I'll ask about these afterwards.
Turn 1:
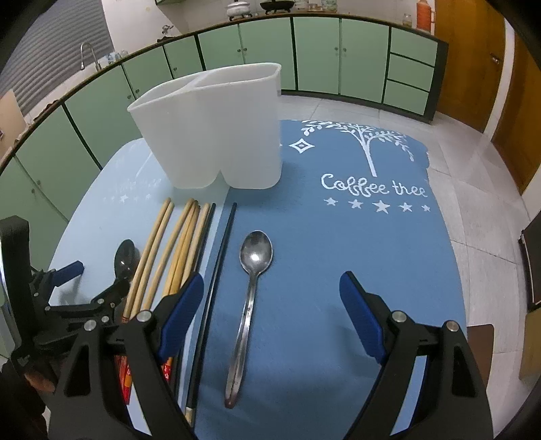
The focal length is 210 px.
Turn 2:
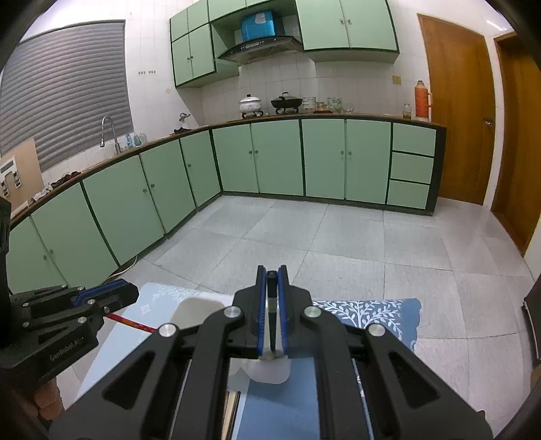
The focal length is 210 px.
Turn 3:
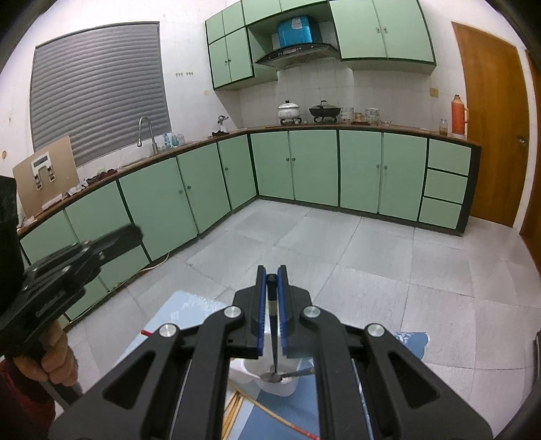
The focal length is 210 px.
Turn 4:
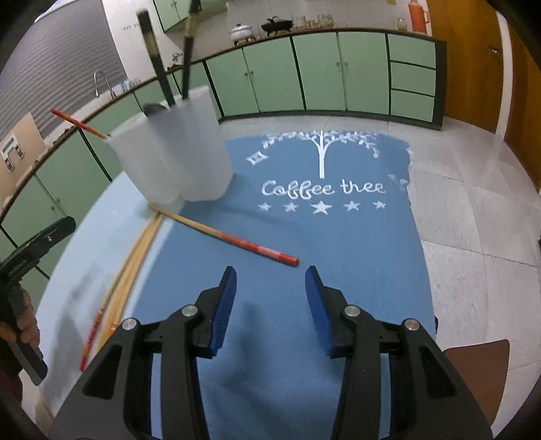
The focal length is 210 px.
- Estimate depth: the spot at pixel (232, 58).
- 144.1 centimetres
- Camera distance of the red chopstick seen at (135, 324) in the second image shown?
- 15.8 centimetres
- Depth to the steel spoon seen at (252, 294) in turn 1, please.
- 15.7 centimetres
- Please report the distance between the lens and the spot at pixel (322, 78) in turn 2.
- 168.1 centimetres
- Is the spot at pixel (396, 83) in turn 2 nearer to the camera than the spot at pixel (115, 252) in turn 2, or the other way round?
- the spot at pixel (115, 252) in turn 2
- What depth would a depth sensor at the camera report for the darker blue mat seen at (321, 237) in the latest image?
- 17.1 centimetres
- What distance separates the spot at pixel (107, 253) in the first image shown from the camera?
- 19.7 centimetres
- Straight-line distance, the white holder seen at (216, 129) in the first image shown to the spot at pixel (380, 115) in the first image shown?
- 162.0 centimetres
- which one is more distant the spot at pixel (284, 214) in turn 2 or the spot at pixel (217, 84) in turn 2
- the spot at pixel (217, 84) in turn 2
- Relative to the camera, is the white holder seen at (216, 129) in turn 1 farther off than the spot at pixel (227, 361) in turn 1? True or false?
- true
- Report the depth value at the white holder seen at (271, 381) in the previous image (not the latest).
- 19.3 centimetres
